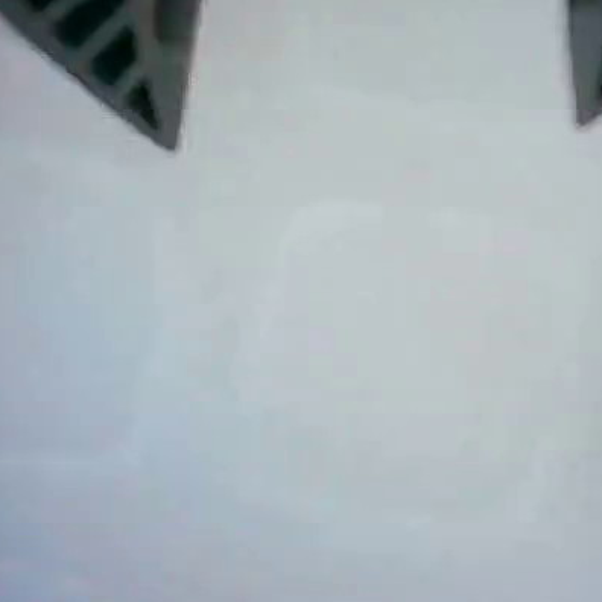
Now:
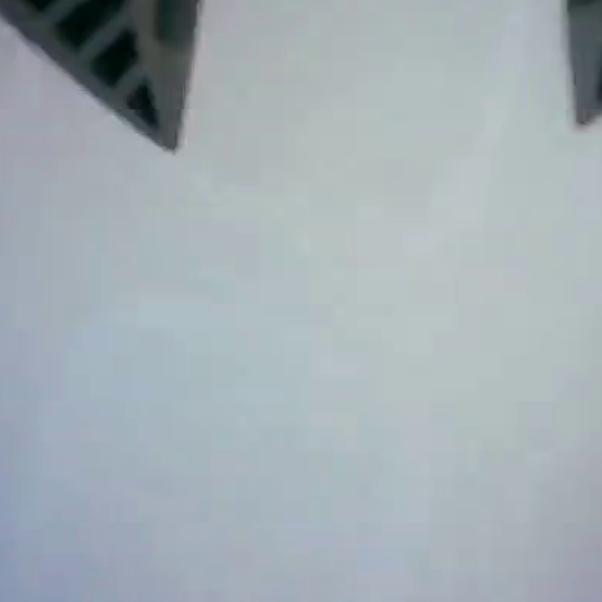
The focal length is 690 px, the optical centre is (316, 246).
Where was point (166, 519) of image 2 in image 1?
[101, 581]
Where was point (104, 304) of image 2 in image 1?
[43, 366]
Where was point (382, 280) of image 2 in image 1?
[301, 331]
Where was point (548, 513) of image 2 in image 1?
[471, 552]
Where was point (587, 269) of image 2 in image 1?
[483, 313]
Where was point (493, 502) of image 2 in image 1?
[418, 544]
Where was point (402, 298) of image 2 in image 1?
[320, 347]
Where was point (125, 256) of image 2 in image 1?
[64, 318]
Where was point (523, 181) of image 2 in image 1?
[420, 237]
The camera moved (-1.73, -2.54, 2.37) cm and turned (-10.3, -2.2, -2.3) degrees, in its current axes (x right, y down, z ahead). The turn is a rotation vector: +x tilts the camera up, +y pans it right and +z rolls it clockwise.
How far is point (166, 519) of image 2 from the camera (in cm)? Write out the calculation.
Same point in image 1: (101, 581)
Lens distortion: small
Corrected for the turn = (101, 581) rotated by (10.3, 2.2, 2.3) degrees = (133, 428)
Parallax in y = 428 - 519 = -91 px
Pixels from centre = 428 - 246 = 182 px
Depth = (focal length * move down - pixels from centre * move ahead) / parallax = (690 * (-2.54) - 182 * 2.37) / (-91) = (-1752.6 - 431.34) / (-91) = -2183.94 / (-91) = 24.0 cm
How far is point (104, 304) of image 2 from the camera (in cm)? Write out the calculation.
Same point in image 1: (43, 366)
Lens distortion: small
Corrected for the turn = (43, 366) rotated by (10.3, 2.2, 2.3) degrees = (75, 230)
Parallax in y = 230 - 304 = -74 px
Pixels from centre = 230 - 246 = -16 px
Depth = (focal length * move down - pixels from centre * move ahead) / parallax = (690 * (-2.54) - (-16) * 2.37) / (-74) = (-1752.6 - (-37.92)) / (-74) = -1714.68 / (-74) = 23.2 cm
